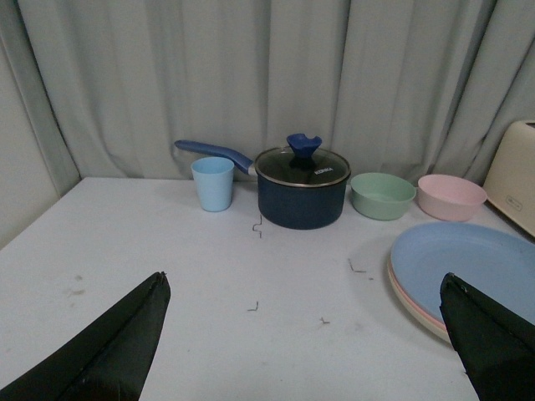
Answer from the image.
If I poke the light blue plate at (495, 261) on its right side, will it slide toward the centre of the photo?
A. yes B. no
Answer: A
Panning which way, left or right, would bring the cream toaster through the centre of the view before it exits?
A. right B. left
Answer: A
